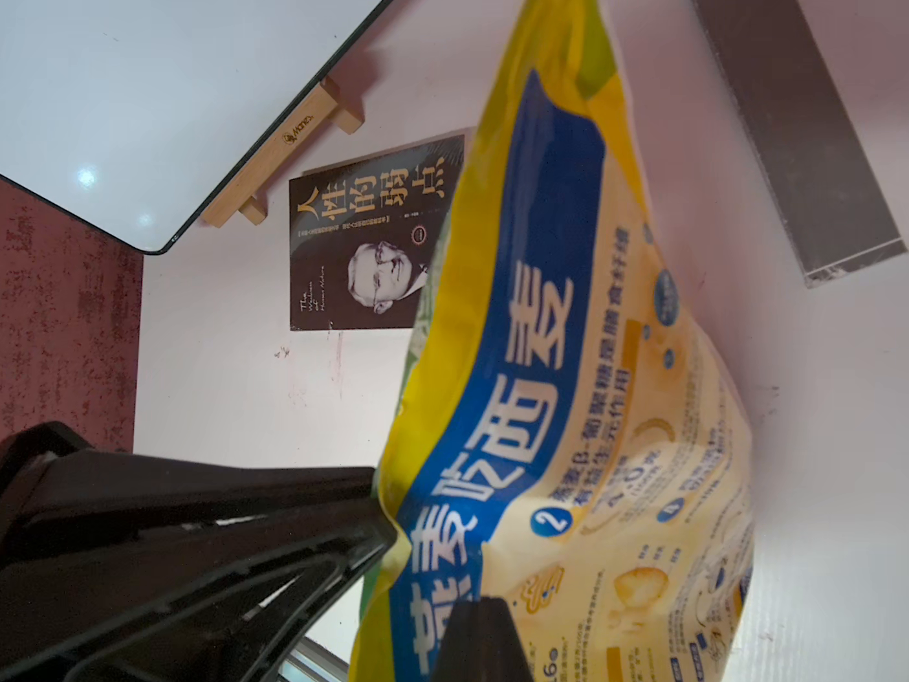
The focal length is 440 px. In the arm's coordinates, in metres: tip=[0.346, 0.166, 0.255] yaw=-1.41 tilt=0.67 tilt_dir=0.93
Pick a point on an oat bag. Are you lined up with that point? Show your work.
Oat bag: at (561, 485)
Going straight down, the gripper lands at: (643, 456)
Error right in the image ~ 0.010 m (measured parallel to the ground, though from here the point appears left of the landing spot)
Error up in the image ~ 0.025 m (measured parallel to the ground, though from here the point appears below the landing spot)
Image right, in the arm's axes = (cos(yaw), sin(yaw)) = (cos(-1.41), sin(-1.41)) = (0.160, -0.987)
Image up, in the arm's axes = (-sin(yaw), cos(yaw)) = (0.987, 0.160)
Move = error right * image right + error up * image up = 0.010 * (0.160, -0.987) + 0.025 * (0.987, 0.160) = (0.026, -0.006) m
Target = tip + move = (0.346, 0.166) + (0.026, -0.006) = (0.372, 0.160) m
Length of the move = sqrt(0.026**2 + (-0.006)**2) = 0.027 m
Lined up (within 0.02 m)? 0.027 >= 0.02, so no
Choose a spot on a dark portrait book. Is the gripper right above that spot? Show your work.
Dark portrait book: at (367, 210)
Going straight down, the gripper lands at: (643, 456)
Error right in the image ~ -0.237 m
Error up in the image ~ 0.193 m
Image right, in the arm's axes = (cos(yaw), sin(yaw)) = (cos(-1.41), sin(-1.41)) = (0.160, -0.987)
Image up, in the arm's axes = (-sin(yaw), cos(yaw)) = (0.987, 0.160)
Move = error right * image right + error up * image up = -0.237 * (0.160, -0.987) + 0.193 * (0.987, 0.160) = (0.153, 0.265) m
Target = tip + move = (0.346, 0.166) + (0.153, 0.265) = (0.499, 0.431) m
Length of the move = sqrt(0.153**2 + 0.265**2) = 0.306 m
Lined up (within 0.02 m)? 0.306 >= 0.02, so no
